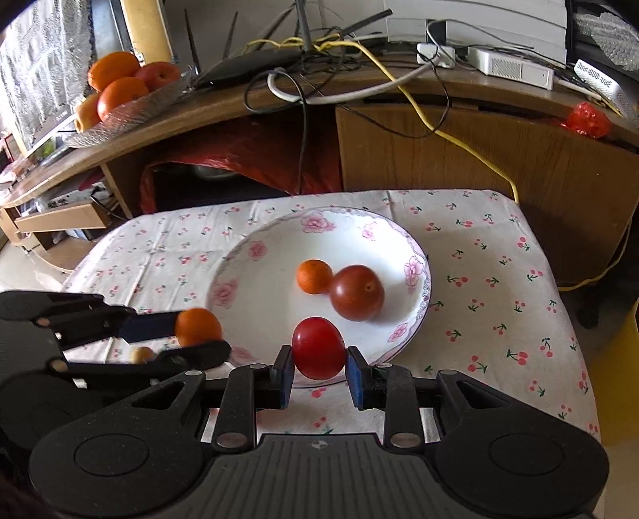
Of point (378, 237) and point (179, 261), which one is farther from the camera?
The more distant is point (179, 261).

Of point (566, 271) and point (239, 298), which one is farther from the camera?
The more distant is point (566, 271).

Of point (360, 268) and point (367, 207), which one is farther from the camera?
The more distant is point (367, 207).

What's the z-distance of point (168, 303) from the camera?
Close to 28.4 centimetres.

